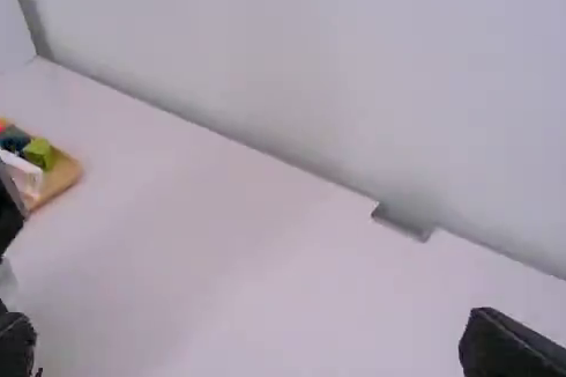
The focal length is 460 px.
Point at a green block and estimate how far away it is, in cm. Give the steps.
Position in the image: (39, 152)
Edge pixels: (29, 143), (52, 164)
Span in pixels = √((52 − 29)² + (164 − 143)²) = 31 px
Actual span ≈ 3.9 cm
Distance = focal length × actual span ÷ span in pixels = 460 × 3.9 ÷ 31 = 57.9 cm
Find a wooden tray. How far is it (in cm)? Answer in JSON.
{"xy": [65, 175], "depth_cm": 58.0}
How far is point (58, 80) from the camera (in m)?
0.80
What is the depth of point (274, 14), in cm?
51.9
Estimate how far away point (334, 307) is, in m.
0.42
